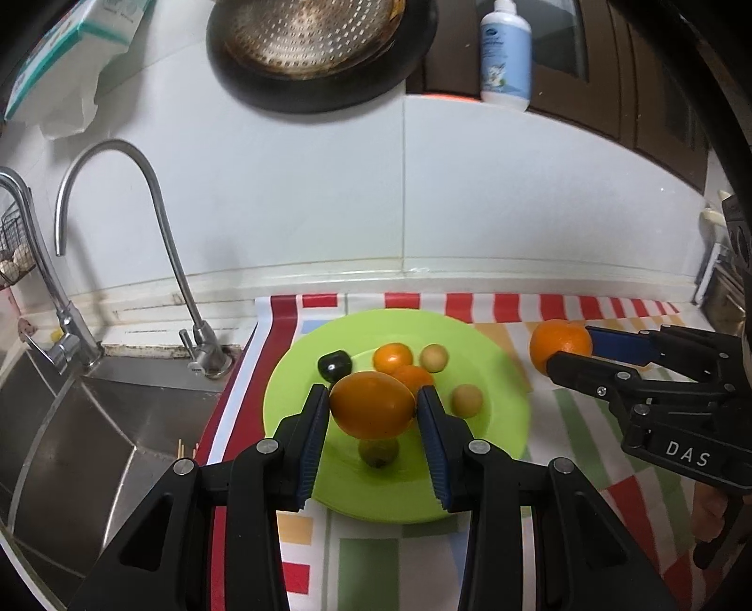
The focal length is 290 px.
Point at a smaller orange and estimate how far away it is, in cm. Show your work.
Pixel: (393, 355)
Opposite edges: (373, 366), (409, 348)
Size in pixels = √((409 − 373)² + (366 − 348)²) = 40 px
Physical size ≈ 3.5 cm
Distance = focal length × physical size / size in pixels = 290 × 3.5 / 40 = 25.4 cm
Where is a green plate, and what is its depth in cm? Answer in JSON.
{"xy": [395, 493], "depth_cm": 16.2}
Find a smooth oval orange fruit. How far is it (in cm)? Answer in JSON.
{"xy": [372, 406], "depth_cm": 11.8}
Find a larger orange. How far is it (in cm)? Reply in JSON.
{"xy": [552, 336], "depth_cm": 14.3}
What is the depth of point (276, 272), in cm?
33.2
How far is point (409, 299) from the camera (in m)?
0.33
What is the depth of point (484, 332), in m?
0.31
